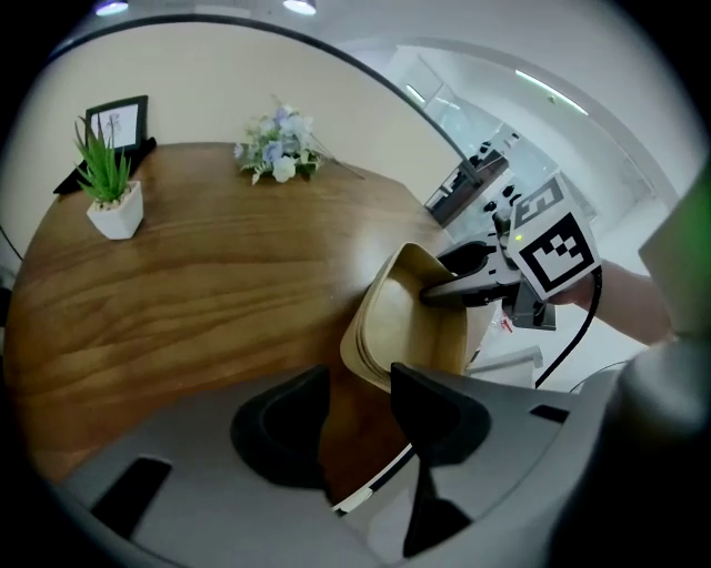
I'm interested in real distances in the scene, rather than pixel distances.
**Question:** For the log: distance between pixel (338,271) and pixel (326,260)?
**Answer:** approximately 22 mm

**Question:** For the log: distance between pixel (248,201) and pixel (247,168)?
**Answer:** approximately 93 mm

**Question:** For the log: distance between pixel (252,376) and pixel (430,182)?
**Answer:** approximately 912 mm

**Question:** Which one is farther, camera-wise: pixel (247,168) or pixel (430,182)?
**Answer:** pixel (430,182)

